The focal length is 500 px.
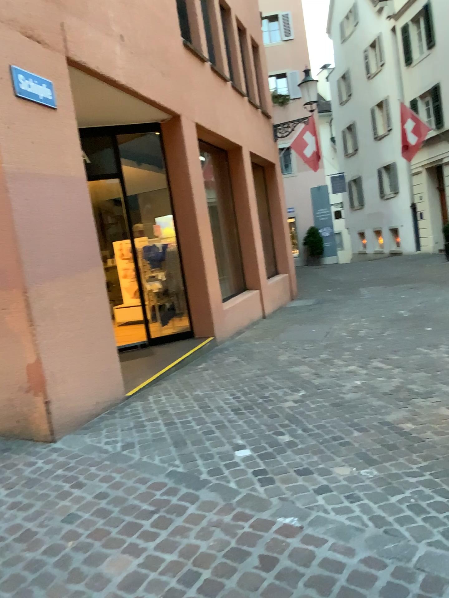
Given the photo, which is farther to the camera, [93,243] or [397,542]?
[93,243]

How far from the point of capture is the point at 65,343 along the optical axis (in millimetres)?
3691

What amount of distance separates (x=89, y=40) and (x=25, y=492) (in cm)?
370

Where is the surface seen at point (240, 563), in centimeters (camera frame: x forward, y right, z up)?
(193, 7, -104)

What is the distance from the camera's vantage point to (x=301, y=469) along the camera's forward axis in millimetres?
2635

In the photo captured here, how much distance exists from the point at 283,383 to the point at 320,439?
4.55ft

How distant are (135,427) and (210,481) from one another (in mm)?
1056

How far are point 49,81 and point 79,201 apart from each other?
0.91m

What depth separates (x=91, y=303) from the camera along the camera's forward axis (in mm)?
4020

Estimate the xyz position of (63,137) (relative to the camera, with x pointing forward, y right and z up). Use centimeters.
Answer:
(388, -124, 120)

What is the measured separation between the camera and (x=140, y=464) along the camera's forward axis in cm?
288

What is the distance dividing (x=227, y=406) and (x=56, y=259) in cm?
169

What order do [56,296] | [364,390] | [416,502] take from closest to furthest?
1. [416,502]
2. [56,296]
3. [364,390]

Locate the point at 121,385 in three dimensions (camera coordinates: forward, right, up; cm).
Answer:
(448, -91, -84)

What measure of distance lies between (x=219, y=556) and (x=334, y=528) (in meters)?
0.49

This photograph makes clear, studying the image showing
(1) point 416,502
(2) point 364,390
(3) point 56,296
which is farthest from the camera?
(2) point 364,390

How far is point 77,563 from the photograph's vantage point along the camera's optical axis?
205cm

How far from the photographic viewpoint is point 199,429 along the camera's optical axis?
3355 millimetres

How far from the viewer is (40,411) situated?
334 cm

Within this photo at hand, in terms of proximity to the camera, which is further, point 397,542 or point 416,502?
point 416,502

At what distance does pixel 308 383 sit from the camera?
4.37 metres

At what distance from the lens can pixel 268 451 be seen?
2.91 meters
